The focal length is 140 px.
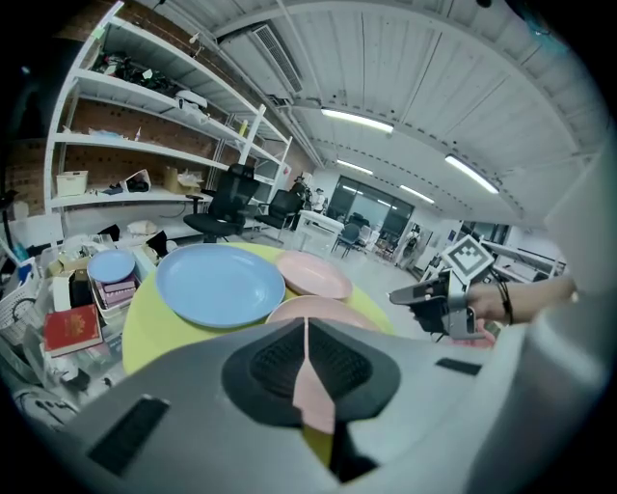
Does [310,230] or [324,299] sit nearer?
[324,299]

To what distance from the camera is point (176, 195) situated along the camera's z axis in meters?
1.10

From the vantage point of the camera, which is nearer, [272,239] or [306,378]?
[306,378]

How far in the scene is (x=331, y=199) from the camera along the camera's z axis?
5198mm

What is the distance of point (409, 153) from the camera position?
2.56 metres

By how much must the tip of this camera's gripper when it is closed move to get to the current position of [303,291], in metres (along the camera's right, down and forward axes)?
(-0.015, 0.048, 0.218)

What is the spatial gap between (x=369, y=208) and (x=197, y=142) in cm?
514.4

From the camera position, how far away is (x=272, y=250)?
1.792ft

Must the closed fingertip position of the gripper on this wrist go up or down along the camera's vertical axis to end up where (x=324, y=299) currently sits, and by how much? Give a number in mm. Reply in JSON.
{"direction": "down", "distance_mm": 59}

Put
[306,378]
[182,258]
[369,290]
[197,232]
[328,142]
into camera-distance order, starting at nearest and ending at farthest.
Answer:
[306,378], [182,258], [197,232], [369,290], [328,142]

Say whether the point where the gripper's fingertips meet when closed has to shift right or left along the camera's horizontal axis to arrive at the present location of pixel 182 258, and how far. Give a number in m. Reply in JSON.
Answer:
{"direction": "left", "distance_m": 0.270}

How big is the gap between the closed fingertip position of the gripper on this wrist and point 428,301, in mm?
214

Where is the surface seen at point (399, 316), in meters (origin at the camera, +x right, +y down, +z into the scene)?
(1.310, 0.973, 1.730)

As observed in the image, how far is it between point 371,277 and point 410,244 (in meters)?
2.85

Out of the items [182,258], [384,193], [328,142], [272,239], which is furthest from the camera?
[384,193]

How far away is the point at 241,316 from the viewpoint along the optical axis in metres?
0.22

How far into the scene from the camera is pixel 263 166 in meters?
2.65

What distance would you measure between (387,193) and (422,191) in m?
1.25

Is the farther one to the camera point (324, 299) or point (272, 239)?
point (272, 239)

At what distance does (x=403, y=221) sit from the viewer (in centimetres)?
474.1

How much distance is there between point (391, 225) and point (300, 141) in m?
4.17

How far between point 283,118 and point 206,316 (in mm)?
3676

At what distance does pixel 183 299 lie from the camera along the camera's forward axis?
0.19m

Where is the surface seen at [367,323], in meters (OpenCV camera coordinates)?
(0.134, 0.166, 0.283)

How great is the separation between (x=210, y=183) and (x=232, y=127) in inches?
37.73

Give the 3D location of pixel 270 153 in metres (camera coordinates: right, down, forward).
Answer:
(-0.813, -2.140, 2.937)

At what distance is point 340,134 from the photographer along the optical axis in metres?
3.09
